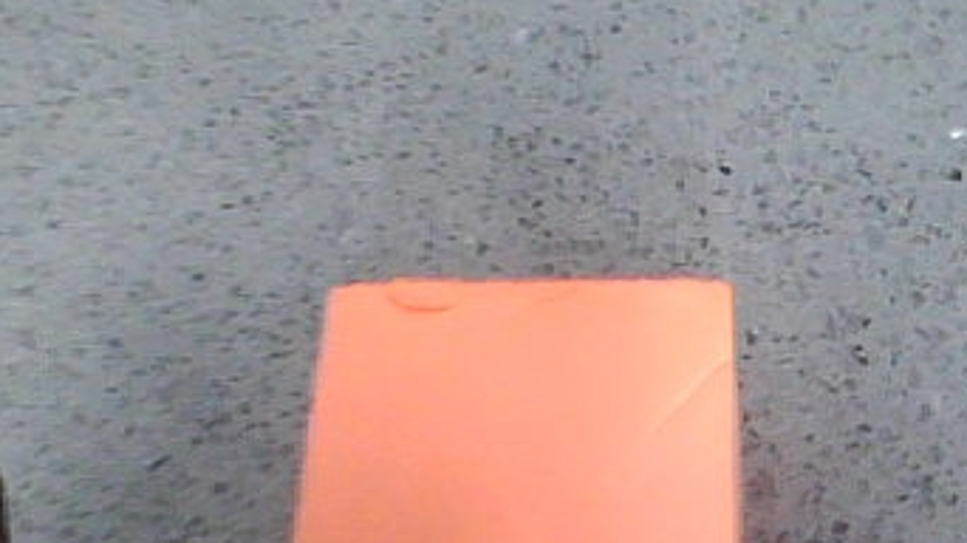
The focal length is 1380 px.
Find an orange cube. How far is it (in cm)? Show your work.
Location: (521, 541)
Edge pixels: (298, 526), (739, 526)
Apparent span = 739 - 298 = 441 px
True span ~ 5.7 cm
Distance from the camera = focal length * true span / apparent span = 1380 * 5.7 / 441 = 17.8 cm
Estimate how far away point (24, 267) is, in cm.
28.4
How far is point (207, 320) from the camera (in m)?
0.27
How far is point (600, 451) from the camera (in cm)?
18.0
